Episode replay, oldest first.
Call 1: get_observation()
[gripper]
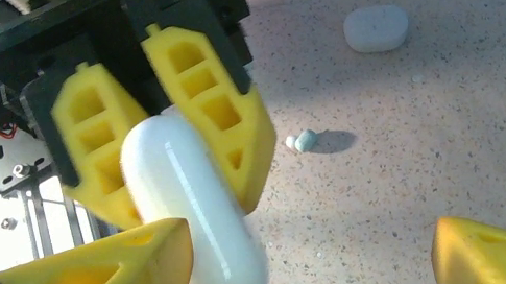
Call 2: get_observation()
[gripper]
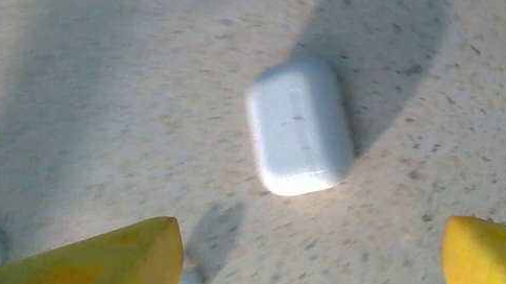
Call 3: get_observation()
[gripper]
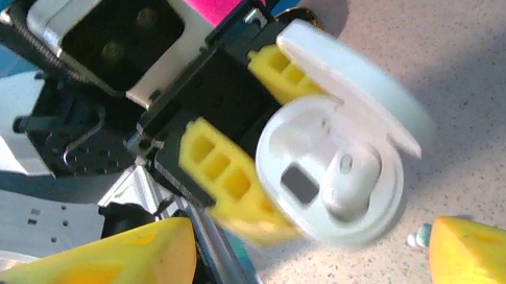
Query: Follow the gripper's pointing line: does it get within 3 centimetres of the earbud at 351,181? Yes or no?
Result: yes
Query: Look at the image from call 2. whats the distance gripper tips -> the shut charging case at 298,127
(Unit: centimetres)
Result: 8.2 centimetres
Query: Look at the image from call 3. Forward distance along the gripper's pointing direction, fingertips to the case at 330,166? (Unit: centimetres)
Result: 3.7 centimetres
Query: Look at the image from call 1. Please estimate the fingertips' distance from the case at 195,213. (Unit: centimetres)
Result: 3.0 centimetres
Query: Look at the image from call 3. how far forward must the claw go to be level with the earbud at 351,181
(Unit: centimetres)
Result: 2.9 centimetres
